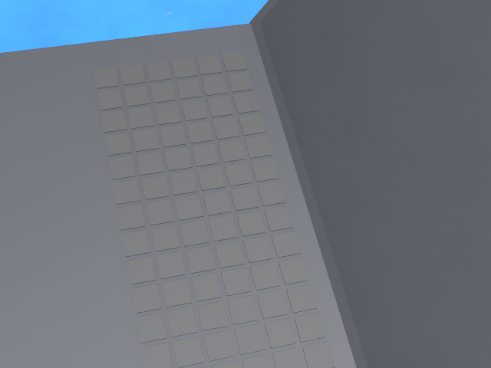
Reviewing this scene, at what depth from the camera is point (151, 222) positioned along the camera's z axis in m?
0.48

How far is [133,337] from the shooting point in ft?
1.45

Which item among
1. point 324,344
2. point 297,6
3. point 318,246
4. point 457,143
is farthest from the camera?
point 297,6

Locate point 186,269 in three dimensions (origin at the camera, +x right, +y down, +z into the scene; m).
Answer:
(-0.038, 0.054, 0.465)

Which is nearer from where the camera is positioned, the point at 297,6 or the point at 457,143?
the point at 457,143

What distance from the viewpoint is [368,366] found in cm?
43.6

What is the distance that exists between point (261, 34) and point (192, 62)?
5.8 cm

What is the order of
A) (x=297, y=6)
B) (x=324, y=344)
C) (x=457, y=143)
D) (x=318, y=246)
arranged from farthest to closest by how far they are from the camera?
(x=297, y=6), (x=318, y=246), (x=324, y=344), (x=457, y=143)

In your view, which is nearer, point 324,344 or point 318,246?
point 324,344

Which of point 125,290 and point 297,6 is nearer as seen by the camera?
point 125,290

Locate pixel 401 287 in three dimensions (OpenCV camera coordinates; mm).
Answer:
(89, 59, 422)

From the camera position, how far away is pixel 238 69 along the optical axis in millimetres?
546

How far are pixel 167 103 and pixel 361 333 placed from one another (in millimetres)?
211

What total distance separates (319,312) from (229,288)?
0.06m

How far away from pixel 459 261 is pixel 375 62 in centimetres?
13.8

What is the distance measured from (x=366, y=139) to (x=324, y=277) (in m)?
0.09

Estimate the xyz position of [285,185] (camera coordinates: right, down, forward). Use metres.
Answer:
(0.027, 0.001, 0.502)

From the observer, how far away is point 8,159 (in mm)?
492

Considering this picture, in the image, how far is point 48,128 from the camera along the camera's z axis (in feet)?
1.66

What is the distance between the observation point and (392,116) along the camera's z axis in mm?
442

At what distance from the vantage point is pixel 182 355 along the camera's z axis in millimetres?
437

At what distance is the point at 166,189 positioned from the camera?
1.611ft

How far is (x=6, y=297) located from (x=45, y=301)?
0.077 feet
